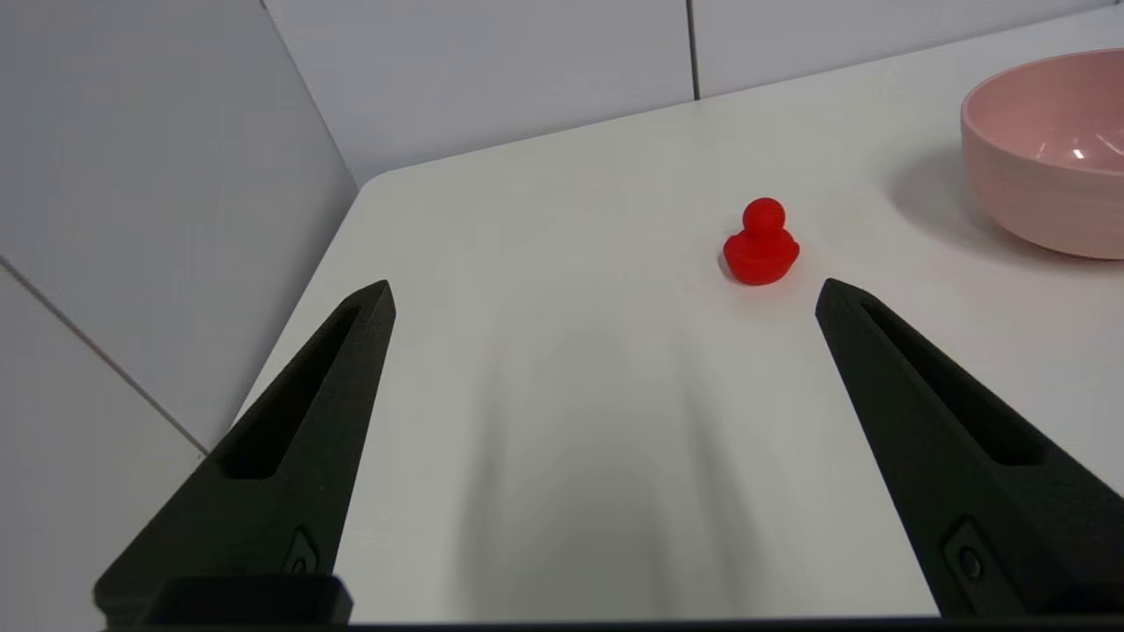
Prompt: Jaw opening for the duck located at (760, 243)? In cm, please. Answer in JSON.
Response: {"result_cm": 3.7}

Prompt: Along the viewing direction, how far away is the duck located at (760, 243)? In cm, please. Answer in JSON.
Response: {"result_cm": 34.2}

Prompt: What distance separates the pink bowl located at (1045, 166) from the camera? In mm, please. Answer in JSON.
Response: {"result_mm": 261}

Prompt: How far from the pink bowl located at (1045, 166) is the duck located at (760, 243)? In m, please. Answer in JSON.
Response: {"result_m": 0.136}

